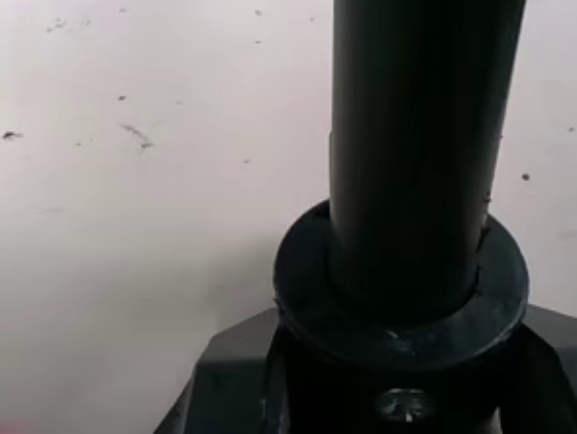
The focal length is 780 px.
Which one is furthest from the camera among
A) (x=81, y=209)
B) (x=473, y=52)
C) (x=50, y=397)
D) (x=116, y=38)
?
(x=116, y=38)

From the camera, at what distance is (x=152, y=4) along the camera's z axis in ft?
0.556

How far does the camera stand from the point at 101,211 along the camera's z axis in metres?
0.125

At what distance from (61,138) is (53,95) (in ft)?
0.043

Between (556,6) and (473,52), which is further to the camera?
(556,6)

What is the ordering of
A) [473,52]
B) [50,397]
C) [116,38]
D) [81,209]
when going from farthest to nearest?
[116,38], [81,209], [50,397], [473,52]

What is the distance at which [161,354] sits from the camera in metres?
0.105

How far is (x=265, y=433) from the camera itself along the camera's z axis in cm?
6.8

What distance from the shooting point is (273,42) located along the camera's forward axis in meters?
0.160

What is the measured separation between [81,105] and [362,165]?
0.290ft

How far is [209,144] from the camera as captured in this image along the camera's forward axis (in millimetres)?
137

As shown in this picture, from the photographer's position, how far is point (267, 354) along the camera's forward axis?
78mm

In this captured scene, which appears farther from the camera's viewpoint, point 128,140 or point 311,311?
point 128,140

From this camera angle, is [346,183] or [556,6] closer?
[346,183]

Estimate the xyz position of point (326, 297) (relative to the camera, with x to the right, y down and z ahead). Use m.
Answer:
(0.004, 0.009, 0.082)

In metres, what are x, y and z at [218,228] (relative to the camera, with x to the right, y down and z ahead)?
(-0.011, 0.002, 0.123)

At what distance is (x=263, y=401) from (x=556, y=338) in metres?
0.031

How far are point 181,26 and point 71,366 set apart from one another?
0.084 meters

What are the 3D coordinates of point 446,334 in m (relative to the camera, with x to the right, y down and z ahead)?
(0.016, 0.012, 0.078)

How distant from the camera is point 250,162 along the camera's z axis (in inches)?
5.29

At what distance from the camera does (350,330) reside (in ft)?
0.258

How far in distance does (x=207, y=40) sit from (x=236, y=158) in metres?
0.037
